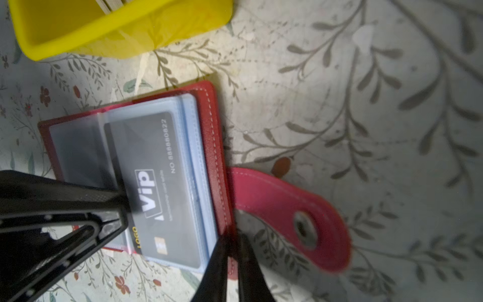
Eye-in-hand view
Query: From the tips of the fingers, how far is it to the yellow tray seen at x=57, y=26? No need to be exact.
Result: 13 cm
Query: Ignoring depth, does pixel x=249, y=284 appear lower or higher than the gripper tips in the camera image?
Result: lower
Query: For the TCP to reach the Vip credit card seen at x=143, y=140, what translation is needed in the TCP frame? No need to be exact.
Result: 5 cm left, 5 cm up, 2 cm forward
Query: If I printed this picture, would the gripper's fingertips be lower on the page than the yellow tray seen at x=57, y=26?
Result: yes
